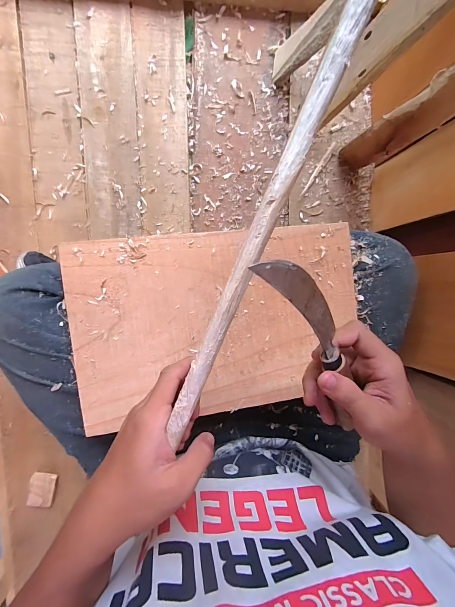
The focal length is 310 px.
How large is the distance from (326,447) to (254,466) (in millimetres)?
144

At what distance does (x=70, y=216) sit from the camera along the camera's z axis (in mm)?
549

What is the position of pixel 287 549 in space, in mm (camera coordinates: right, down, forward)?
(53, 218, 270)

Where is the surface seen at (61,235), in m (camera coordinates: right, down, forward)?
(-0.292, -0.118, 0.551)

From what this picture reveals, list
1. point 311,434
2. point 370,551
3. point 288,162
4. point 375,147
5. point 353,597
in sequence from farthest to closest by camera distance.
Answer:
point 375,147
point 311,434
point 370,551
point 353,597
point 288,162

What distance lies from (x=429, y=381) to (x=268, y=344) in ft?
0.885

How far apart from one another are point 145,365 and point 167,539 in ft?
0.526

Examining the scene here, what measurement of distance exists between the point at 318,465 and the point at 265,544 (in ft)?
0.394

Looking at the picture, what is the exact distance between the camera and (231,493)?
327mm

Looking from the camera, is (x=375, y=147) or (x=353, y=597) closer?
(x=353, y=597)

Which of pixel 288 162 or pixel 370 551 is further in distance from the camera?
pixel 370 551

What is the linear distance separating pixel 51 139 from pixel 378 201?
0.576 metres

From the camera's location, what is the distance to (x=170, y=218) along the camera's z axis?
1.841 feet

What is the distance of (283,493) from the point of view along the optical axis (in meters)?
0.334

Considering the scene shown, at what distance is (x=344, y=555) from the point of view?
251 mm

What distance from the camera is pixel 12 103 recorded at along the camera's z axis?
0.524m

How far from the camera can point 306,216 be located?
580 millimetres

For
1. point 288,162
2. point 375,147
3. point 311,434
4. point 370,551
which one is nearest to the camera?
point 288,162

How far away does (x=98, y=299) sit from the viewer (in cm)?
33.2

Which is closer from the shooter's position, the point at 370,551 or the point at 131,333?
the point at 370,551

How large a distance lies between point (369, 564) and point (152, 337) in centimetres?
27.8

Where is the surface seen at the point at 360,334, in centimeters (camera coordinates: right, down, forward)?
(10.4, 2.5, 24.2)

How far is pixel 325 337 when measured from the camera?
0.743ft
